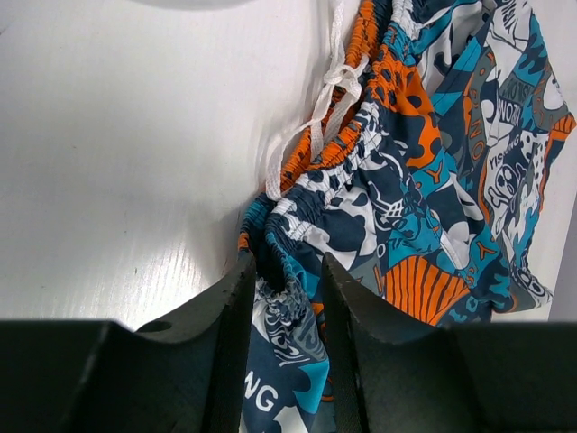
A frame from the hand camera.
Check which of the white drawstring near (329, 98) and pixel (66, 250) is farther from the camera. Tell me briefly.
It would be the white drawstring near (329, 98).
Is the camera closer to pixel (34, 233) than to pixel (143, 198)?
Yep
How far is pixel (316, 377) from me, looking through this camera? Tell me briefly.
194 mm, roughly.
Is pixel (138, 22) further away from the camera than pixel (448, 72)?
Nope
